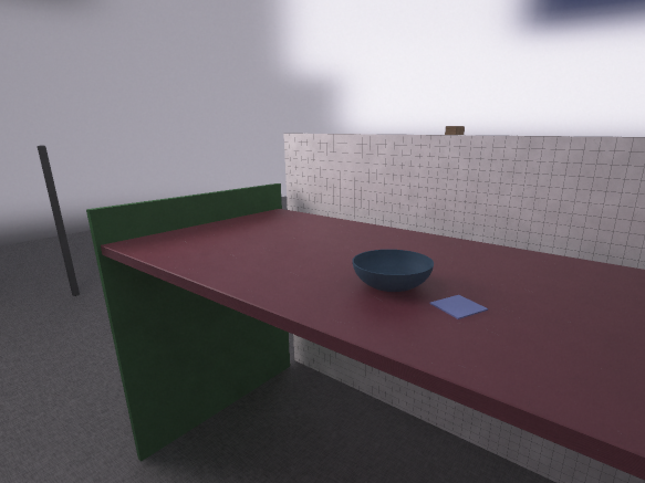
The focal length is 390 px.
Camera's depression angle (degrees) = 16
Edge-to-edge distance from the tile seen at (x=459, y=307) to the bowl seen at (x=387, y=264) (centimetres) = 4
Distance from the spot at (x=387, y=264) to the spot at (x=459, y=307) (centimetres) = 22
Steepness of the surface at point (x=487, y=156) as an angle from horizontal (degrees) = 90
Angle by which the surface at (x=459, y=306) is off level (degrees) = 0
